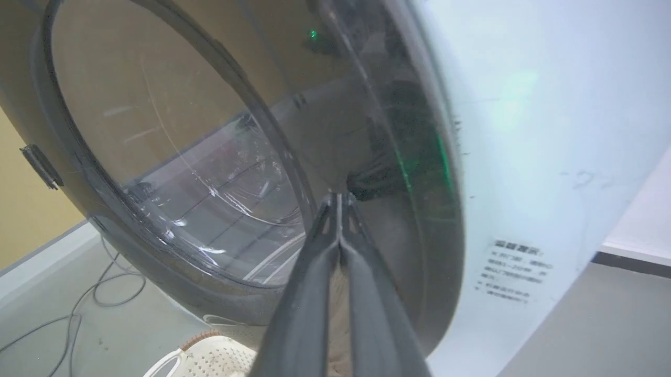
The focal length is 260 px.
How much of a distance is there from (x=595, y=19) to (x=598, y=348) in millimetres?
751

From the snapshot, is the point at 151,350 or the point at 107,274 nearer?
the point at 151,350

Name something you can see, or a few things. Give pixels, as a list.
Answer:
- white cabinet (525, 157)

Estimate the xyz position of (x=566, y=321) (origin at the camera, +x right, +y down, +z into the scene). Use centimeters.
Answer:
(52.3, 30.4, 55.4)

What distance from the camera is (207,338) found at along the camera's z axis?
43.0 cm

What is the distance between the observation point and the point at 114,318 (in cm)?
63.2

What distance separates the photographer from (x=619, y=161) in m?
0.087

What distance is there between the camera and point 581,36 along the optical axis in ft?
0.244

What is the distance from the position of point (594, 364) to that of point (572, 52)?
0.723 m

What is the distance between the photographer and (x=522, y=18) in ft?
0.252

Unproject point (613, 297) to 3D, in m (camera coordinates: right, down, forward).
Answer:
(0.676, 0.269, 0.585)

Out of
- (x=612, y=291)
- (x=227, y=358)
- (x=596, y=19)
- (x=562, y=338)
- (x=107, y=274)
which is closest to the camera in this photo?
(x=596, y=19)

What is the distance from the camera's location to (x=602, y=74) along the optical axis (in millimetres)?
77

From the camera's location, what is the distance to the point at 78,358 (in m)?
0.551

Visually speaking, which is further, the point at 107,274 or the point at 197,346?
the point at 107,274

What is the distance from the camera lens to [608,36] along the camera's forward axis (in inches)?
2.83

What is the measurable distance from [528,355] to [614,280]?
35.5 cm

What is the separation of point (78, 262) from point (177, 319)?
0.479 metres
